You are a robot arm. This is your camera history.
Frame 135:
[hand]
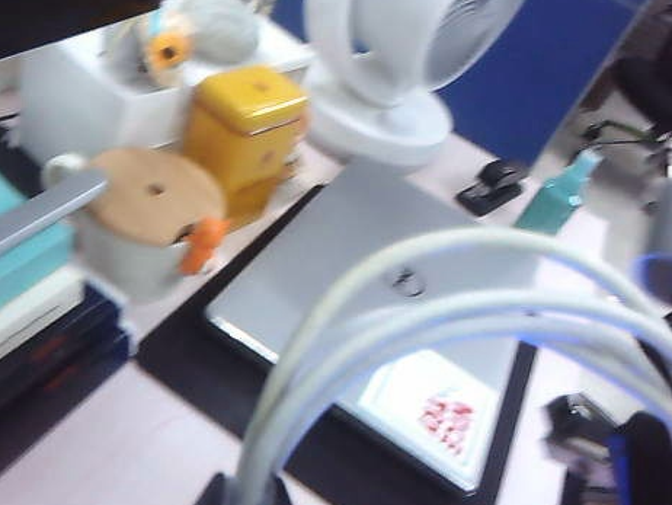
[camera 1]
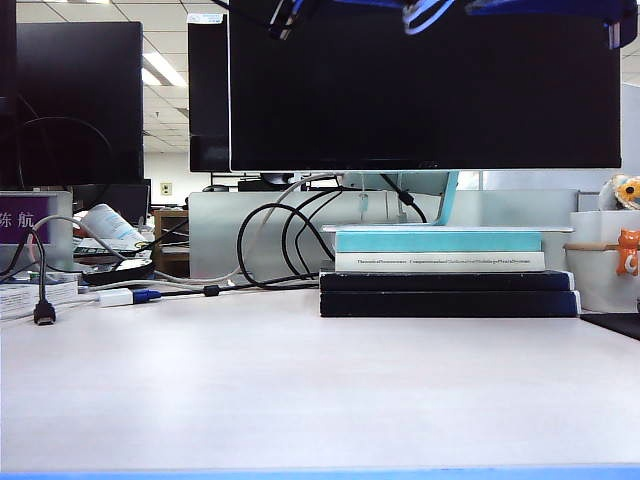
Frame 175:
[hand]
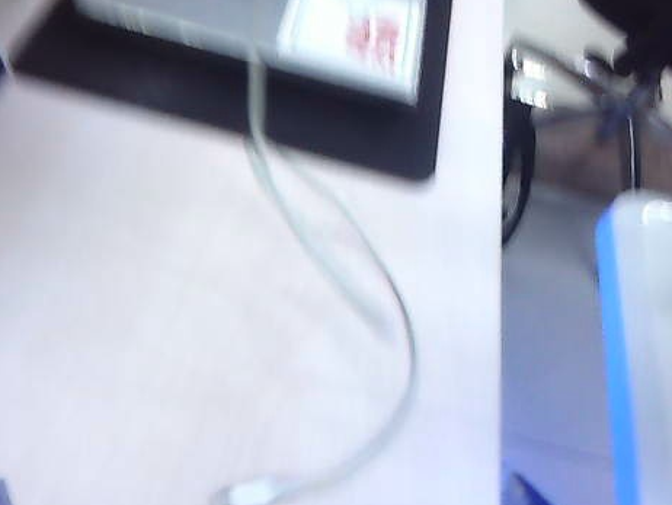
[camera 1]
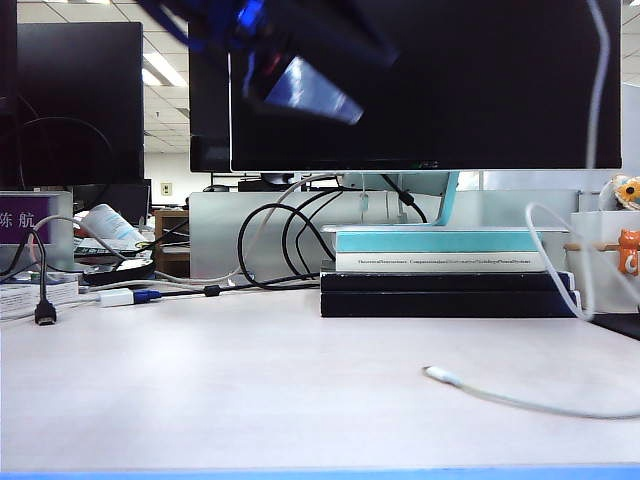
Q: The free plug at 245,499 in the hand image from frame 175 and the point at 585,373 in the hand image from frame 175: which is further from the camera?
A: point at 585,373 in the hand image from frame 175
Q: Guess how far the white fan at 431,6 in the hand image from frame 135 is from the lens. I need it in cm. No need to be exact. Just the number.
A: 61
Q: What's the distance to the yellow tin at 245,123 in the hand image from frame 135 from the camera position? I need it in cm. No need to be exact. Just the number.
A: 50
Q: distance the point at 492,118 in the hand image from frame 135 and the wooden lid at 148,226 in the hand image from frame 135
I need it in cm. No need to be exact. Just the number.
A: 192
